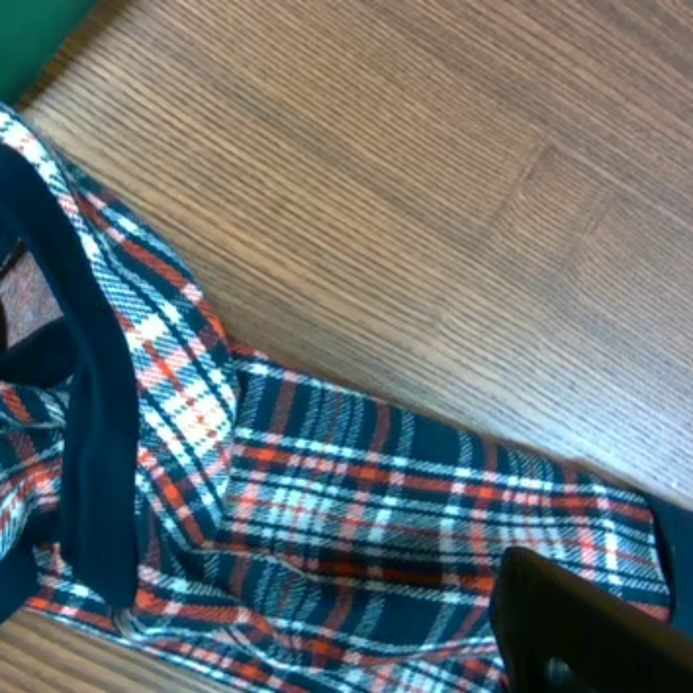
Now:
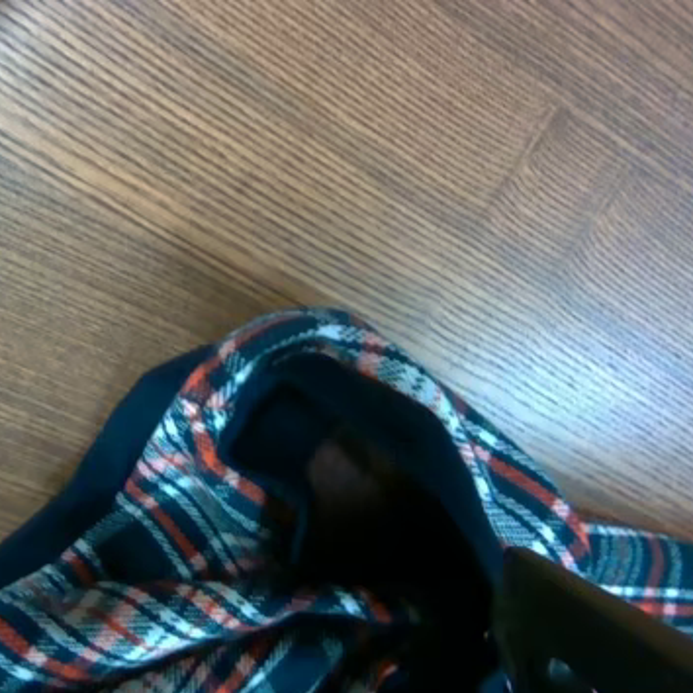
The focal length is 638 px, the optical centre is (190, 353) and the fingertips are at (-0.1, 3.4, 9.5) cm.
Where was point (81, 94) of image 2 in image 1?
[147, 131]
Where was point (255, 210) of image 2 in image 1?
[288, 227]
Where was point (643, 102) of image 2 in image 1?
[620, 140]
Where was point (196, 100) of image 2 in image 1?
[240, 136]
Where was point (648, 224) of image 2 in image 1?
[633, 244]
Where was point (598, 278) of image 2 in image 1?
[590, 292]
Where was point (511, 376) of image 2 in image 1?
[516, 378]
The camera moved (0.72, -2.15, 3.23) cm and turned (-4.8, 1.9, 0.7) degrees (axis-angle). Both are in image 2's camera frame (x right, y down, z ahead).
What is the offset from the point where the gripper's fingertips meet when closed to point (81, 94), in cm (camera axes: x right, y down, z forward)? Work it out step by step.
In image 1: (147, 131)
Lens distortion: small
Corrected for the turn = (147, 131) rotated by (4.8, -1.9, -0.7) degrees = (121, 69)
Shift in x = 121 - 81 = 40 px
Pixels from centre = 121 - 190 = -69 px
Depth = (focal length × move right - pixels from centre × move ahead) / shift = (638 × 0.72 - (-69) × 3.23) / 40 = (459.36 - (-222.87)) / 40 = 682.23 / 40 = 17.1 cm
Right of the camera = (x - centre x) × depth / focal length = (81 - 190) × 17.1 / 638 = -2.9 cm
Down from the camera = (y - centre y) × depth / focal length = (94 - 353) × 17.1 / 638 = -6.9 cm
Offset = (right, down, depth) - fingertips = (-2.9, -6.9, 17.1) - (-0.1, 3.4, 9.5) = (-2.8, -10.3, 7.6) cm
Between the fingers? no
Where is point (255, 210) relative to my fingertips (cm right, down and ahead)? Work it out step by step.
In image 1: (288, 227)
Lens distortion: small
Corrected for the turn = (288, 227) rotated by (4.8, -1.9, -0.7) degrees = (266, 170)
Shift in y = 170 - 210 = -40 px
Pixels from centre = 170 - 353 = -183 px
Depth = (focal length × move down - pixels from centre × move ahead) / shift = (638 × (-2.15) - (-183) × 3.23) / (-40) = (-1371.7 - (-591.09)) / (-40) = -780.61 / (-40) = 19.5 cm
Right of the camera = (x - centre x) × depth / focal length = (255 - 190) × 19.5 / 638 = 2.0 cm
Down from the camera = (y - centre y) × depth / focal length = (210 - 353) × 19.5 / 638 = -4.4 cm
Offset = (right, down, depth) - fingertips = (2.0, -4.4, 19.5) - (-0.1, 3.4, 9.5) = (2.1, -7.8, 10.0) cm
Between the fingers? no
